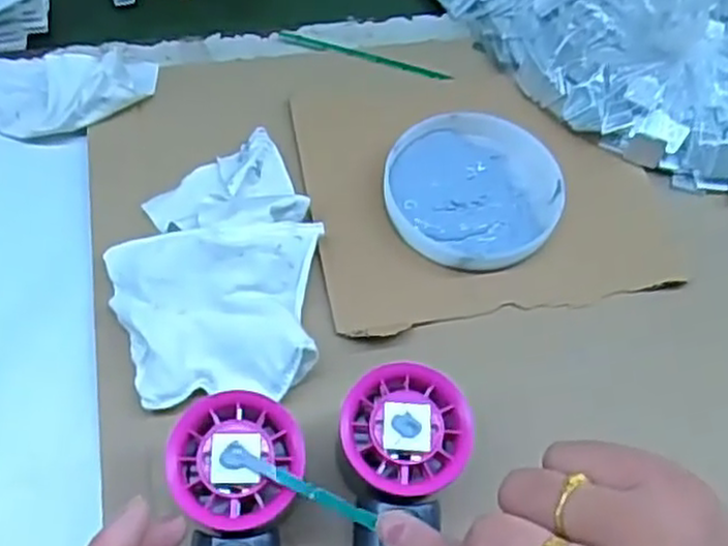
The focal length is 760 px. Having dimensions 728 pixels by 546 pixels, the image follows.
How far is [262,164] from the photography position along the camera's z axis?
445 millimetres

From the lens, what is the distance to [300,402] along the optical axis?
0.385 m

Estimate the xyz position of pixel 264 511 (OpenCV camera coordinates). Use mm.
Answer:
(-41, 98, 311)

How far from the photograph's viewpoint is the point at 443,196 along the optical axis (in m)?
0.443

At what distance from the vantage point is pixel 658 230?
1.469 ft

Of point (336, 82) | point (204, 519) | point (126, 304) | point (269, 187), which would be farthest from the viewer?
point (336, 82)

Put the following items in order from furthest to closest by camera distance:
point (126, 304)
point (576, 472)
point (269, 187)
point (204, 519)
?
point (269, 187) → point (126, 304) → point (204, 519) → point (576, 472)

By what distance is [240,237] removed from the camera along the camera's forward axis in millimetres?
395

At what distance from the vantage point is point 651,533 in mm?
238

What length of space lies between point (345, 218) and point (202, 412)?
15.9 centimetres

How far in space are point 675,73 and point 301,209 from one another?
24.7 cm

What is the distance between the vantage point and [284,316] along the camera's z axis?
15.21 inches

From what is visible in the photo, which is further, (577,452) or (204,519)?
(204,519)

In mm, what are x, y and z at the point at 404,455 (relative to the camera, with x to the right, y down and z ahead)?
(17, 79, 328)

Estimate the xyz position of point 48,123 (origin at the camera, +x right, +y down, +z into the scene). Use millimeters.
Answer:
(-188, -89, 445)

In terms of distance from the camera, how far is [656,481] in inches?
9.83

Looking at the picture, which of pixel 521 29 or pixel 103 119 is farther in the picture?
pixel 521 29

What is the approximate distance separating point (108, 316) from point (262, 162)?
12.6cm

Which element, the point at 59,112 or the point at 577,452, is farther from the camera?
the point at 59,112

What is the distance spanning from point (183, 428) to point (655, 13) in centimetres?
37.8

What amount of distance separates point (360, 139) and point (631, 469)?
0.276 metres

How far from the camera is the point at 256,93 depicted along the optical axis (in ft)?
1.570

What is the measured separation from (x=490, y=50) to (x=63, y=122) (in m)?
0.277
